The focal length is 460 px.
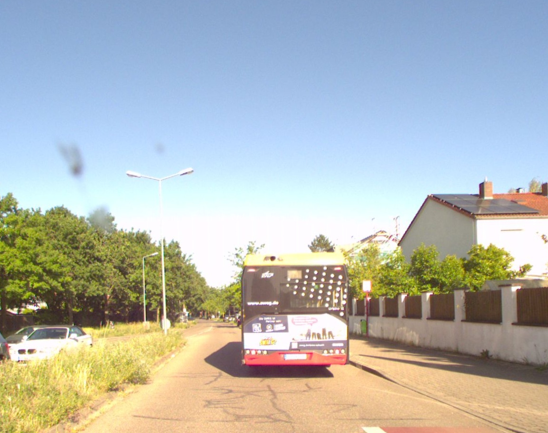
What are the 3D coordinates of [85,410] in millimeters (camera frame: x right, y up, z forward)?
(-2857, -2837, 6335)

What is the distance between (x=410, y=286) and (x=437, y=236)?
9119 mm

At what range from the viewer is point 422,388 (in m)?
9.34

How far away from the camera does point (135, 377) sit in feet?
31.2

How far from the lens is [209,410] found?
22.8 feet

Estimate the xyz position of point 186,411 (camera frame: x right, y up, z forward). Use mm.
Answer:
(-1423, -3073, 6949)

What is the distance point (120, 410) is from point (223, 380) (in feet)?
12.4

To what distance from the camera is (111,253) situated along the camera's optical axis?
5748 centimetres

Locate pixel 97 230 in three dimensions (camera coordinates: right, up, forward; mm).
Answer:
(-23444, -1754, 59739)

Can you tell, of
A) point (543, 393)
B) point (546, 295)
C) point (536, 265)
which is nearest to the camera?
point (543, 393)

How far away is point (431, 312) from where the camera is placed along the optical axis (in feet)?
57.4

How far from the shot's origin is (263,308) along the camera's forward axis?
418 inches

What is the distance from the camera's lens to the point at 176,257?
182ft

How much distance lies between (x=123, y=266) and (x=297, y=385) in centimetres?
5373

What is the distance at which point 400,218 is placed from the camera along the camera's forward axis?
55614 mm

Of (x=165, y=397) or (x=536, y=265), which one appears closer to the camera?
(x=165, y=397)

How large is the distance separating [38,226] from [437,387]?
3914 centimetres

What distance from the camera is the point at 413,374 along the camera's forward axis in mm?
11142

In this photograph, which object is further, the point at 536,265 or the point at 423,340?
the point at 536,265

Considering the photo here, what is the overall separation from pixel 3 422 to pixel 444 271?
19.5 m

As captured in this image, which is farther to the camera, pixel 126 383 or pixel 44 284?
pixel 44 284

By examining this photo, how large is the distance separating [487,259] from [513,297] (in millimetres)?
9670

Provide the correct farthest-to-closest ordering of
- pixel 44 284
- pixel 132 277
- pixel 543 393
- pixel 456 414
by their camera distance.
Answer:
pixel 132 277, pixel 44 284, pixel 543 393, pixel 456 414
